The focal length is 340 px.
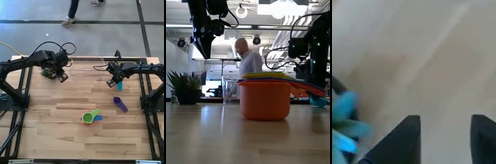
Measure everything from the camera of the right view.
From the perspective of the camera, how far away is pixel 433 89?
275 millimetres

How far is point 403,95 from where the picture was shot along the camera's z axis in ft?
0.911

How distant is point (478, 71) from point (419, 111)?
0.190 ft

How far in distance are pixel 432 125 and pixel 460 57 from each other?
60mm

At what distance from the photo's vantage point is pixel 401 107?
279 mm

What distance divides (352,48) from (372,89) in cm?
3.7

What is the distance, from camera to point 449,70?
10.75 inches

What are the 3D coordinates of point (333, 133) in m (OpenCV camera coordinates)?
(-0.045, 0.028, 0.189)

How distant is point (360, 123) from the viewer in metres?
0.203

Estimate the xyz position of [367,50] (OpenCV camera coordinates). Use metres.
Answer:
(-0.038, -0.026, 0.276)

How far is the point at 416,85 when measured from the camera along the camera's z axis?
276 millimetres

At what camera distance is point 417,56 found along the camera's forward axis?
0.274 meters

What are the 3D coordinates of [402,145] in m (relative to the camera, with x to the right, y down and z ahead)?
(-0.003, 0.015, 0.082)

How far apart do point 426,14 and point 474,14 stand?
38mm

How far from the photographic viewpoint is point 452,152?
0.916 ft

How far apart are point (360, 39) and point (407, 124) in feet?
0.617

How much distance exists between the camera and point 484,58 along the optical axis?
270mm
